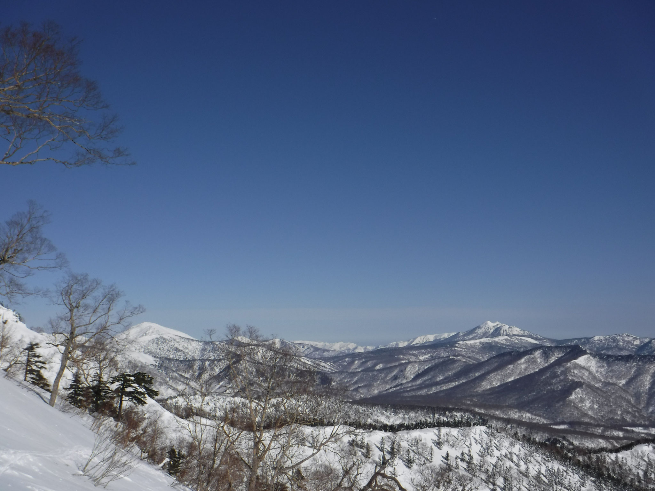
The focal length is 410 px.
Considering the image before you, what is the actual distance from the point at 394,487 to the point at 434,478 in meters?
10.8

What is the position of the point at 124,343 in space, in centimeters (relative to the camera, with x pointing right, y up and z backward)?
(-1360, -655, -2744)

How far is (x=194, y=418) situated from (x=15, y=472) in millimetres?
14180

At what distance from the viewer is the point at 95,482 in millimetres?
6734

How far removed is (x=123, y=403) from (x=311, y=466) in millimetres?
25903

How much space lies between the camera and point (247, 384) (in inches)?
687

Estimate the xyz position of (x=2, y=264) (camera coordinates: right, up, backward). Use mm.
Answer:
(-11406, -656, -14359)

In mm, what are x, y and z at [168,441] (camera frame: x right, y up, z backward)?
(-16033, -19699, -41156)

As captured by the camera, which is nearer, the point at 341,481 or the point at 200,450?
the point at 341,481

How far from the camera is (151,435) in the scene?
2692 cm

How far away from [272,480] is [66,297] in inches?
625

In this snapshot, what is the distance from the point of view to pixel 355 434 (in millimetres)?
18250

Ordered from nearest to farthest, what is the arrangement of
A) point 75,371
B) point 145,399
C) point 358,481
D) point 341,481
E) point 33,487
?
point 33,487 < point 341,481 < point 358,481 < point 145,399 < point 75,371

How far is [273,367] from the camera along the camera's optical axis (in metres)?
17.2

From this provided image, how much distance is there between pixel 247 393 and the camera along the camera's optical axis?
17.1 m

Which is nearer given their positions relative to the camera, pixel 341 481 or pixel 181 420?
pixel 341 481

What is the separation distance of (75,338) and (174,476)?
11.3m

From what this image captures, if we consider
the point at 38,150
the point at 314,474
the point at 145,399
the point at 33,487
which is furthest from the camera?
the point at 145,399

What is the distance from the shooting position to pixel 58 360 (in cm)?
5559

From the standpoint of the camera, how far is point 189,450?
26953 mm

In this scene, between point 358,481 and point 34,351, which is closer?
point 358,481

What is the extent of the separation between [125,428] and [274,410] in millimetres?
8312

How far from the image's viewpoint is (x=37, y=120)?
8.95m
